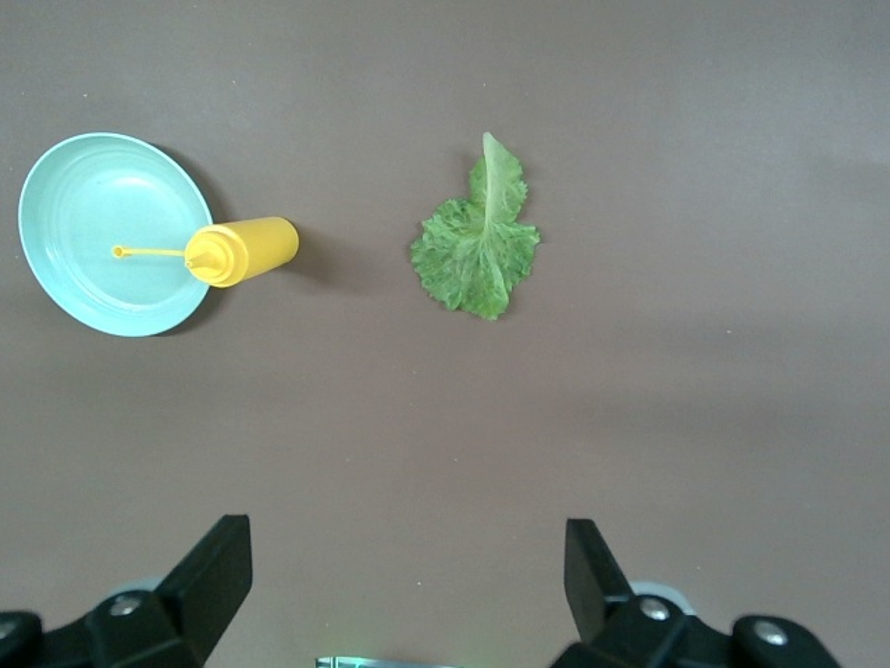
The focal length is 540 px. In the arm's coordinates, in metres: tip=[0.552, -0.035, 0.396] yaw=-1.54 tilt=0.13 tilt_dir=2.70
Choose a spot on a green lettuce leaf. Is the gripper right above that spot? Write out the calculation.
Green lettuce leaf: pixel (470, 256)
Going straight down, the gripper lands at: (456, 307)
Offset right in the picture ≈ 0.014 m
Offset up in the picture ≈ 0.052 m
Picture right, in the arm's axes = (cos(yaw), sin(yaw)) = (cos(-1.54), sin(-1.54)) = (0.031, -1.000)
Picture up, in the arm's axes = (-sin(yaw), cos(yaw)) = (1.000, 0.031)
Move = offset right × picture right + offset up × picture up = 0.014 × (0.031, -1.000) + 0.052 × (1.000, 0.031) = (0.052, -0.012) m
Goal = tip + move = (0.552, -0.035) + (0.052, -0.012) = (0.604, -0.047) m
Length of the move = √(0.052² + (-0.012)²) = 0.053 m
Lined up (within 0.02 m)? 0.053 ≥ 0.02, so no
